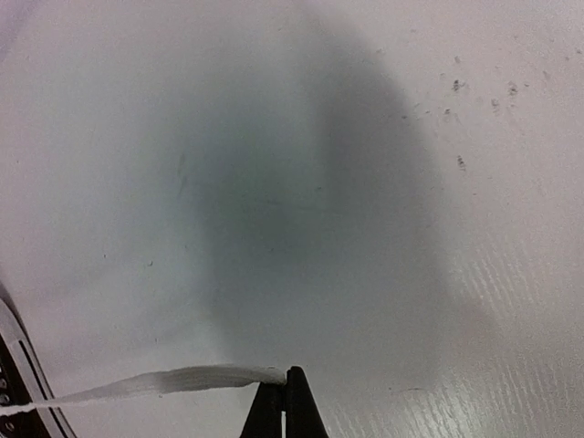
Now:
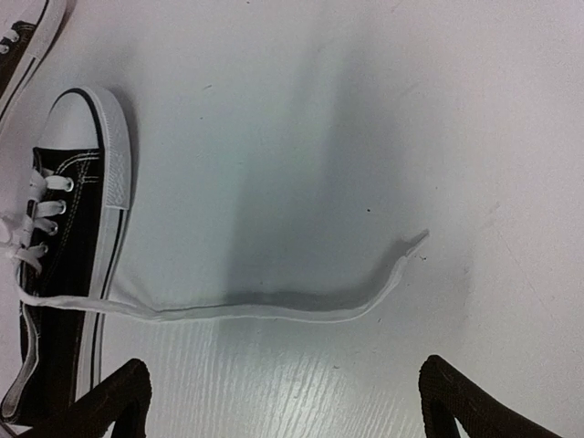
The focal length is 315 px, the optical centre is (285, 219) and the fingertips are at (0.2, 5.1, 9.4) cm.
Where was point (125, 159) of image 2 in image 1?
[5, 314]
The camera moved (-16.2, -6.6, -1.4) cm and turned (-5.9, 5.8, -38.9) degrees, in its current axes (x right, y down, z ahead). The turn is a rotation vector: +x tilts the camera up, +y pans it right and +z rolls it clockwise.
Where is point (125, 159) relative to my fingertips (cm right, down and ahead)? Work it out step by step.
Same point in image 1: (5, 314)
Lens distortion: too large to triangulate
Depth by eye ≈ 18.8 cm
Right of the camera ≈ -10.6 cm
Down from the camera ≈ -4.0 cm
Offset = (right, down, depth) − fingertips = (-10.6, -4.0, 18.8) − (0.2, 5.1, 9.4) = (-10.8, -9.1, 9.4) cm
Between the fingers? no
